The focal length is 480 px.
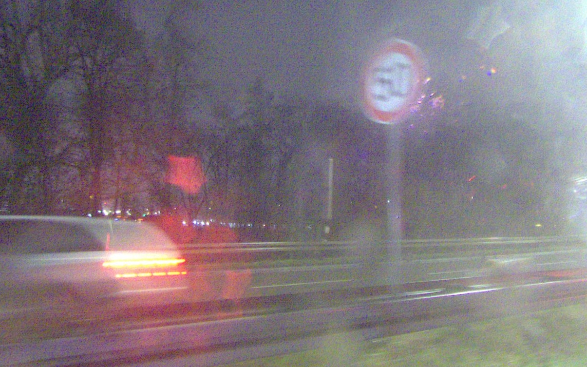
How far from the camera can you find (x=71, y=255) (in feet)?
17.9

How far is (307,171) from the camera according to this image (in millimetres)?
18575

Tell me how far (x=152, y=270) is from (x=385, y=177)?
25.5 m

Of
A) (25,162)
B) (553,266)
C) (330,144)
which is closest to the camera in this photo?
(553,266)

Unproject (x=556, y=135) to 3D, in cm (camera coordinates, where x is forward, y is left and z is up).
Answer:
(3107, -1631, 285)

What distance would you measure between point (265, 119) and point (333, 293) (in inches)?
1544

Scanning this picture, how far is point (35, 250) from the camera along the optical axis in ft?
17.6

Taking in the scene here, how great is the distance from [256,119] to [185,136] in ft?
75.4

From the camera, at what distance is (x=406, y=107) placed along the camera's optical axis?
176 inches

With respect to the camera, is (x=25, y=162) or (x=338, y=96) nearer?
(x=338, y=96)

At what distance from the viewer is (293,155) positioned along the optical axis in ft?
57.8

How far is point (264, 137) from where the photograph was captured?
45.8m

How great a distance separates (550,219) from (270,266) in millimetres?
30375

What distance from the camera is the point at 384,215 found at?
30236 mm

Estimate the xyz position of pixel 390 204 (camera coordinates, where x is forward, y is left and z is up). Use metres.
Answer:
(28.11, -5.60, -1.18)

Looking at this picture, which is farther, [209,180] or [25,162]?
[25,162]

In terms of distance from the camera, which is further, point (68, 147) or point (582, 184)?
point (582, 184)

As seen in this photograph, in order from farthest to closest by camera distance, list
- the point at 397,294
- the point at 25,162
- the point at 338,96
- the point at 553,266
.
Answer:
the point at 25,162, the point at 553,266, the point at 397,294, the point at 338,96

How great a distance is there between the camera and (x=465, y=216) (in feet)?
97.3

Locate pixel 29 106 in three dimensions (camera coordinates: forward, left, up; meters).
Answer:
(26.42, 14.81, 4.15)

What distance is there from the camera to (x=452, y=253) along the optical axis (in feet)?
68.9

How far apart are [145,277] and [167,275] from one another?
283mm

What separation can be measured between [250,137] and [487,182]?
21.7m
